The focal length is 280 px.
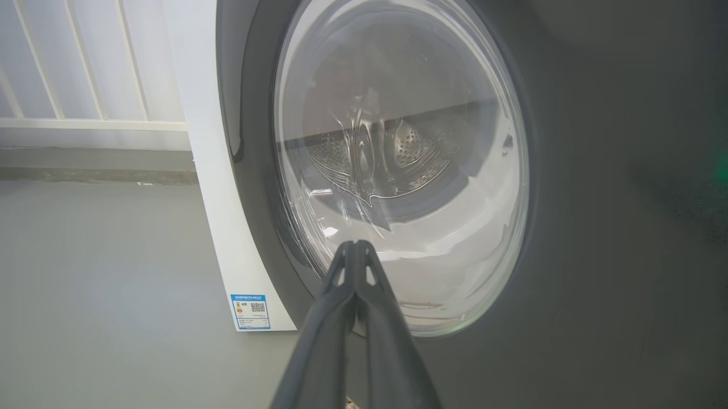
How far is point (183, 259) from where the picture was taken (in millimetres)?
793

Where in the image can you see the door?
(598, 227)

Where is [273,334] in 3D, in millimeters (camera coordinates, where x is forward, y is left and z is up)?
(612, 195, -296)

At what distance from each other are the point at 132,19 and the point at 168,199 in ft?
2.060

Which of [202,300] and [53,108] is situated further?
[53,108]

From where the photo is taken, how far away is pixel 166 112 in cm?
106.4

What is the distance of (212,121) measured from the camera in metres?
0.385

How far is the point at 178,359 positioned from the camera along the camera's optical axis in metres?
0.548

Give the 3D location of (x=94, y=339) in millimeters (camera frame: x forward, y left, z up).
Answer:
(561, 562, -294)

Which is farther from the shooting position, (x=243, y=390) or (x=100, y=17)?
(x=100, y=17)

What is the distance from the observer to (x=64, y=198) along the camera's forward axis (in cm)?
100.4

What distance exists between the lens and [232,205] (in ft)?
1.452

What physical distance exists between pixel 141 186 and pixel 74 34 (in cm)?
56.5

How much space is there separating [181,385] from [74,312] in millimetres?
354

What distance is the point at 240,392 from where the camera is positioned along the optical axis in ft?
1.661

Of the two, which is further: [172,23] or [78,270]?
[78,270]

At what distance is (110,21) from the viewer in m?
0.878

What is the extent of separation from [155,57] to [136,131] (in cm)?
32.5
